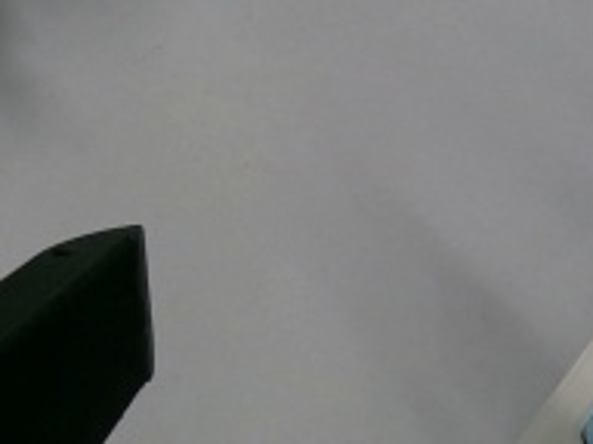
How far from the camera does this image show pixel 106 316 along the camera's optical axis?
8.3cm

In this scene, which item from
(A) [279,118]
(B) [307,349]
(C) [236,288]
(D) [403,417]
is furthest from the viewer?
(A) [279,118]

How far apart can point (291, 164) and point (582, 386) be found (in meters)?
0.13

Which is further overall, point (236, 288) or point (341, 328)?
point (236, 288)

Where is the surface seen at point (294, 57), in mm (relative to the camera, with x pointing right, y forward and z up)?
(0, 261, 64)

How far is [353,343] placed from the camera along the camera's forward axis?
0.655 feet

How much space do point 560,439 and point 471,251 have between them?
6.9 centimetres

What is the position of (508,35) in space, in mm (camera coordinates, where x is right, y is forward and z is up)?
(74, 225, 66)

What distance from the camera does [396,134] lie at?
0.23 m

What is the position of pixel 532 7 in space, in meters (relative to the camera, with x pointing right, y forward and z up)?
(0.084, 0.227, 0.077)

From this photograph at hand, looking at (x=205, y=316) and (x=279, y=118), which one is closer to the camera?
(x=205, y=316)

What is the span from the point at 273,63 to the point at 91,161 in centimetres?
8.2

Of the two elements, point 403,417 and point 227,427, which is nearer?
point 403,417

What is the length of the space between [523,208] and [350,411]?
3.09 inches

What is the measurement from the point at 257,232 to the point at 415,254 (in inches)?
2.22

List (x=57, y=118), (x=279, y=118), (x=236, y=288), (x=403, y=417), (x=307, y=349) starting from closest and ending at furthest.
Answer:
(x=403, y=417)
(x=307, y=349)
(x=236, y=288)
(x=279, y=118)
(x=57, y=118)

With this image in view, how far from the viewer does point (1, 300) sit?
77mm

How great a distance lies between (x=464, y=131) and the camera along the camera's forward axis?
0.22 m

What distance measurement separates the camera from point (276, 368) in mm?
207

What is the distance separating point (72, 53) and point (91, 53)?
0.035ft

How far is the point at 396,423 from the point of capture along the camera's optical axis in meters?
0.18

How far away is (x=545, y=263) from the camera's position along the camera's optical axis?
0.609ft

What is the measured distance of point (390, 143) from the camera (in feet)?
0.74
